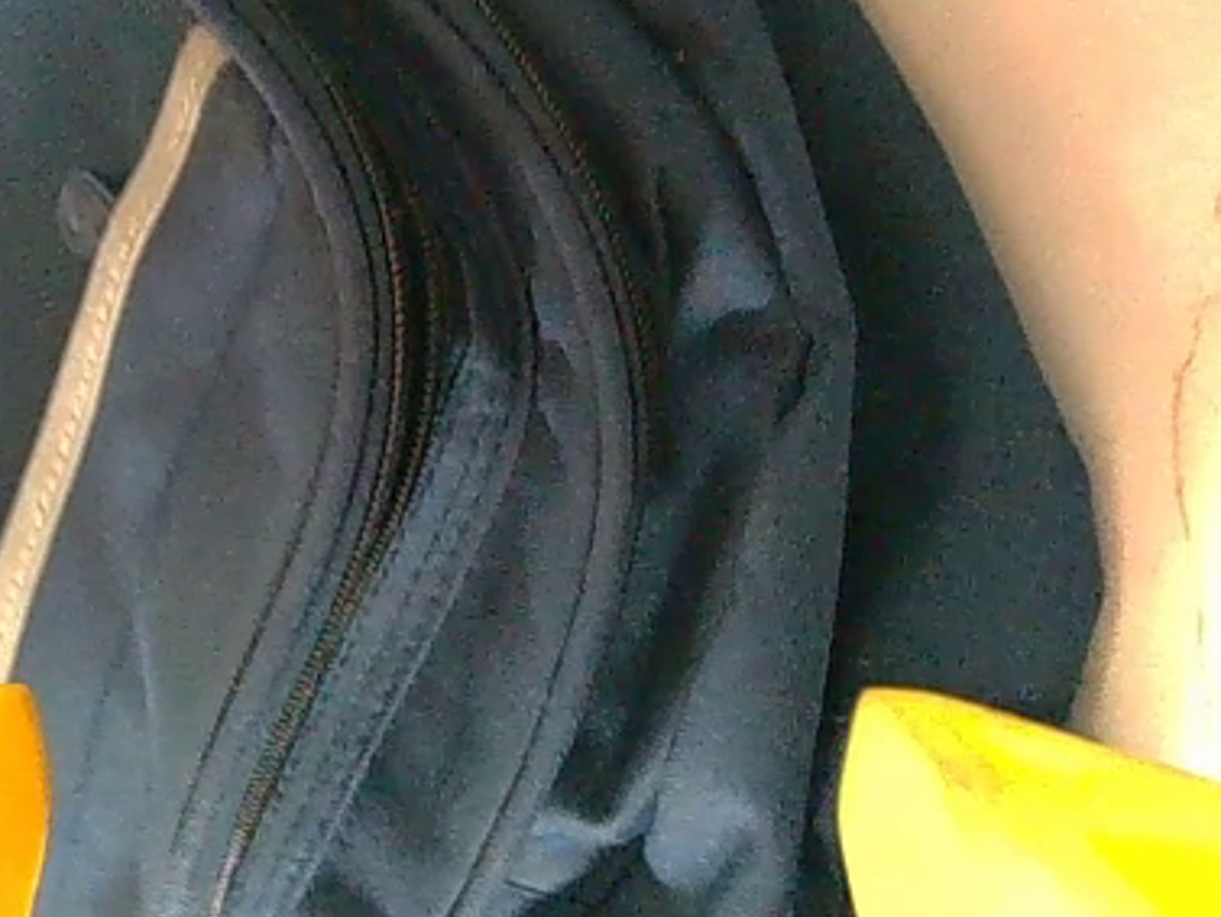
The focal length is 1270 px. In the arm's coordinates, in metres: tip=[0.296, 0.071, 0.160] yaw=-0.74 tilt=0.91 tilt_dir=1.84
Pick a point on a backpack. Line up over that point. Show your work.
Backpack: pixel (234, 286)
Where the gripper would land: (1156, 498)
Gap right in the picture ~ -0.089 m
Gap up in the picture ~ 0.032 m
Picture right, in the arm's axes = (cos(yaw), sin(yaw)) = (cos(-0.74), sin(-0.74)) = (0.738, -0.674)
Picture up, in the arm's axes = (-sin(yaw), cos(yaw)) = (0.674, 0.738)
Move = gap right * picture right + gap up * picture up = -0.089 * (0.738, -0.674) + 0.032 * (0.674, 0.738) = (-0.044, 0.084) m
Goal = tip + move = (0.296, 0.071) + (-0.044, 0.084) = (0.252, 0.155) m
Length of the move = sqrt((-0.044)**2 + 0.084**2) = 0.095 m
Lined up before the move (within 0.02 m)? 0.095 >= 0.02, so no
